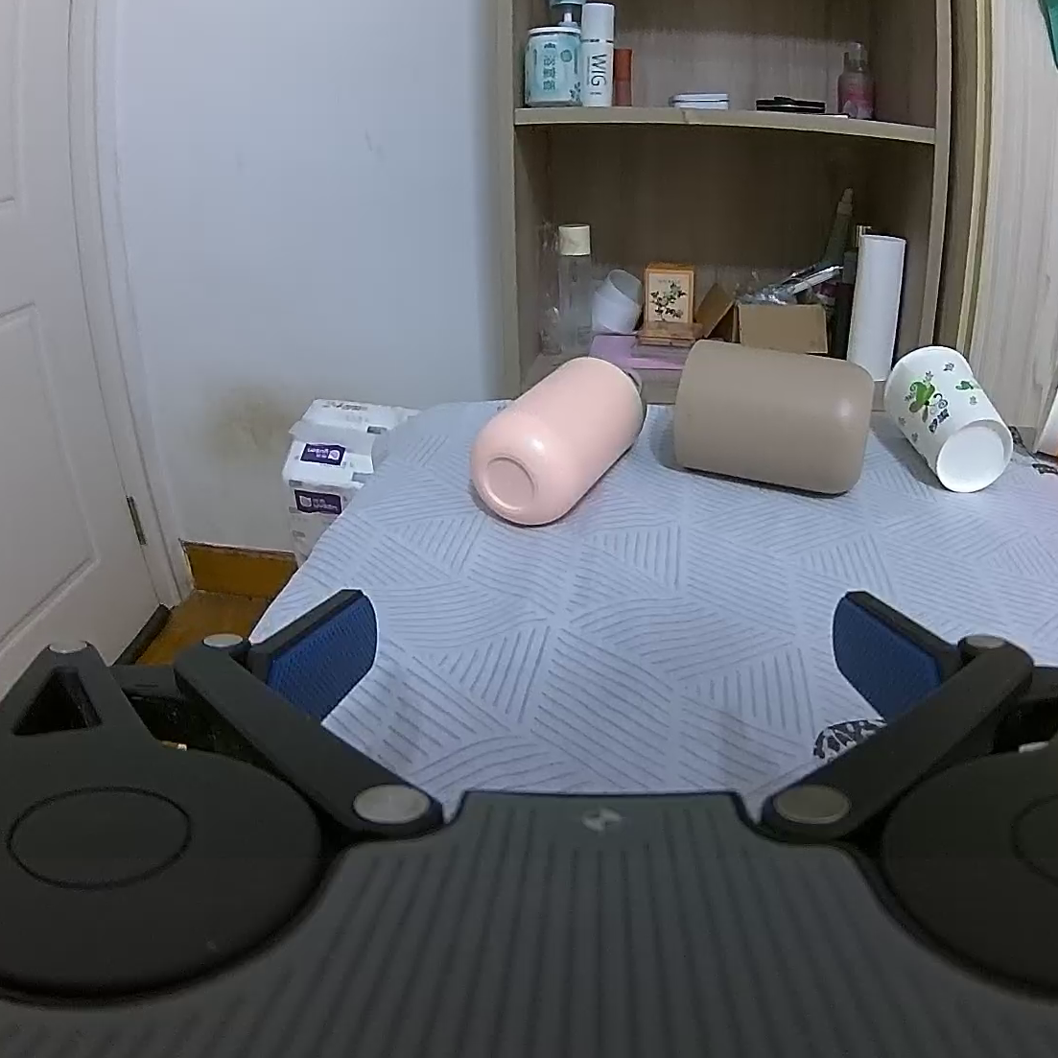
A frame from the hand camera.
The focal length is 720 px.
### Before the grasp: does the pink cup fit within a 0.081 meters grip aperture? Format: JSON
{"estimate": true}

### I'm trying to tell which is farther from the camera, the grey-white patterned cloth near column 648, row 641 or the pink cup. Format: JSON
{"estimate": "pink cup"}

